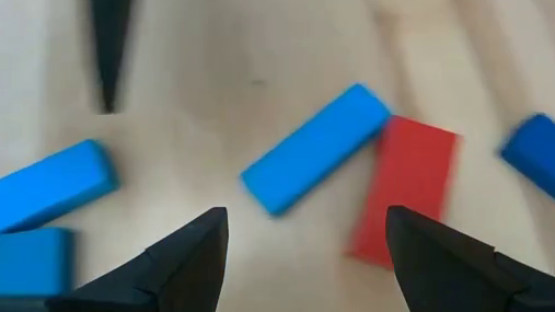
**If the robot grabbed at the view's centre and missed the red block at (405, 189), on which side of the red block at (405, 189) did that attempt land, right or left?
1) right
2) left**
2

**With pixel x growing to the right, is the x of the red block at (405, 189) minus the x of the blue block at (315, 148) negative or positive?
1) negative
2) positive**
2

